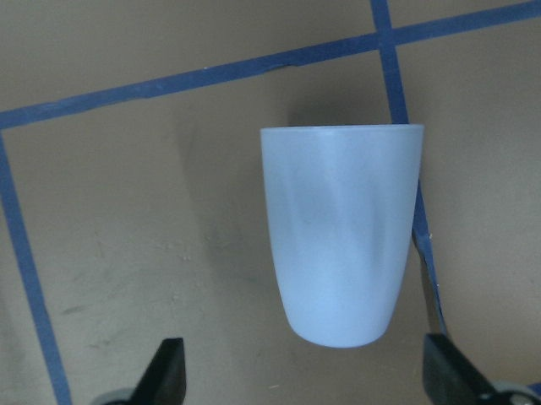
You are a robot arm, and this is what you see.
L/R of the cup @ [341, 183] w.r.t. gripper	right
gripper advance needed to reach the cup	13 mm
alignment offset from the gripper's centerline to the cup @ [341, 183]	right by 17 mm, up by 66 mm
